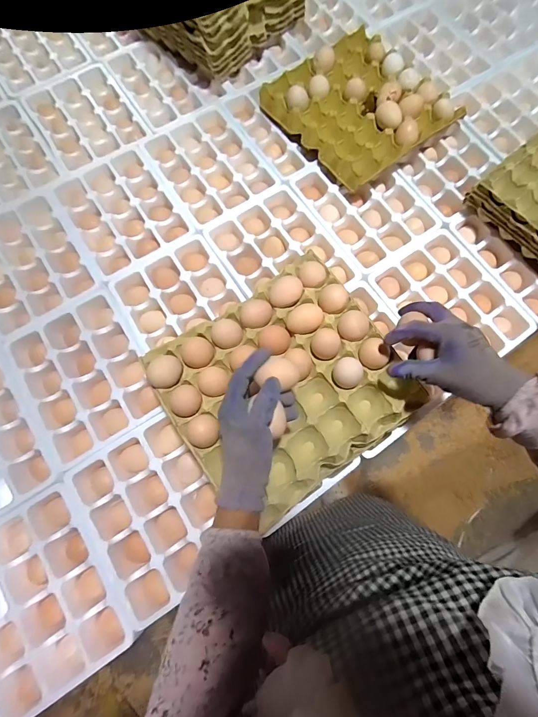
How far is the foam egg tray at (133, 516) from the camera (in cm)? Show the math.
Edge pixels: (108, 447), (185, 581)
Actual size ≈ 23.2 cm
Apparent size = √((185 - 108)² + (581 - 447)²) = 155 px
Focal length ≈ 340 px
Depth = focal length · actual size / apparent size = 340 · 23.2 / 155 = 50.9 cm
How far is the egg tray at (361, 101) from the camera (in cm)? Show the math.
Edge pixels: (259, 90), (465, 115)
Actual size ≈ 39.8 cm
Apparent size = √((465 - 259)² + (115 - 90)²) = 208 px
Depth = focal length · actual size / apparent size = 340 · 39.8 / 208 = 65.1 cm
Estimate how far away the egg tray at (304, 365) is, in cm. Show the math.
Edge pixels: (191, 456), (370, 317)
Actual size ≈ 31.1 cm
Apparent size = √((370 - 191)² + (456 - 317)²) = 227 px
Depth = focal length · actual size / apparent size = 340 · 31.1 / 227 = 46.6 cm
